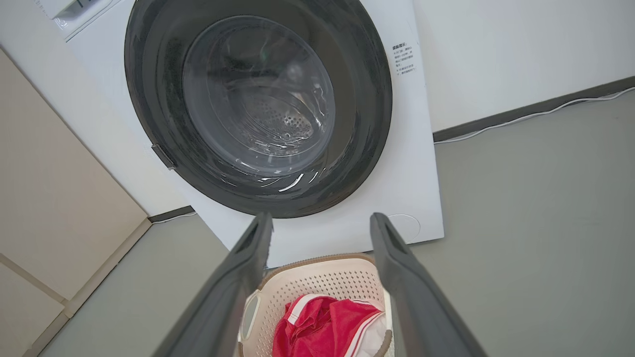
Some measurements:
sensor-to-pixel (198, 123) distance (mm): 520
sensor-to-pixel (543, 79) distance (mm): 807
sensor-to-pixel (246, 104) distance (mm): 512
sensor-to-pixel (344, 272) distance (mm): 556
sensor-to-pixel (428, 47) distance (mm): 791
sensor-to-pixel (400, 84) distance (mm): 414
distance from pixel (246, 104) to pixel (344, 272) (mm): 429
